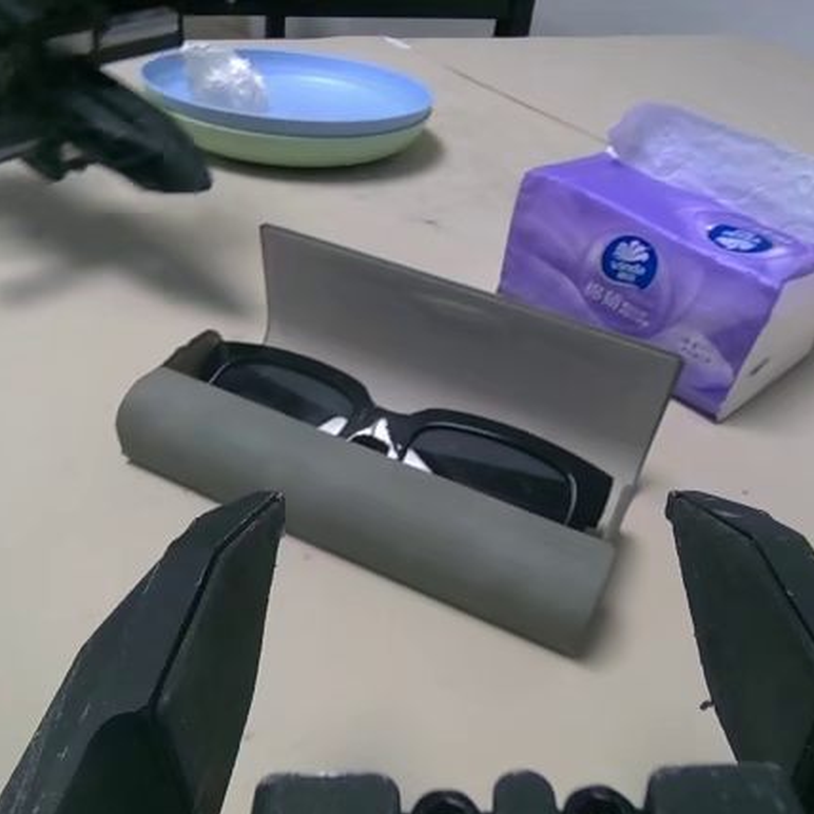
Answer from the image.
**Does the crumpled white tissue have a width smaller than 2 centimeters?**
Nope.

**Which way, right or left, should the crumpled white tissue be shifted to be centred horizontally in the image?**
Right.

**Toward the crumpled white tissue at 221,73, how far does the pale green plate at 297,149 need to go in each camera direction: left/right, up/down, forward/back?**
4.6 centimeters left, 4.8 centimeters up, 0.6 centimeters forward.

